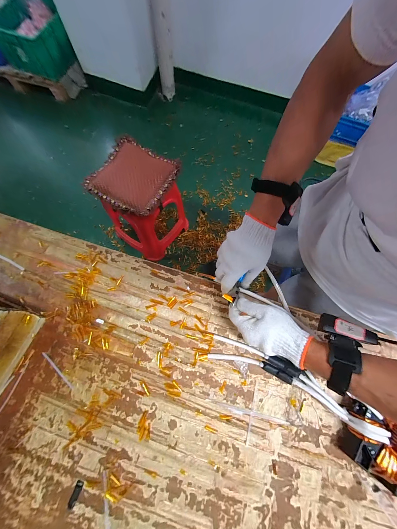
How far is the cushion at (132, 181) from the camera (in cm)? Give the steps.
Opposite edges: (99, 168), (159, 205)
Real size: about 30.9 cm
Apparent size = sqrt((159 - 99)^2 + (205 - 168)^2) = 70 px
Focal length: about 190 px
Distance from the camera = focal length * real size / apparent size = 190 * 30.9 / 70 = 83.9 cm
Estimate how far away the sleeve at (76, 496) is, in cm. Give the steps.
Opposite edges: (81, 480), (69, 510)
Real size: about 5.7 cm
Apparent size = sqrt((81 - 69)^2 + (510 - 480)^2) = 32 px
Distance from the camera = focal length * real size / apparent size = 190 * 5.7 / 32 = 33.8 cm
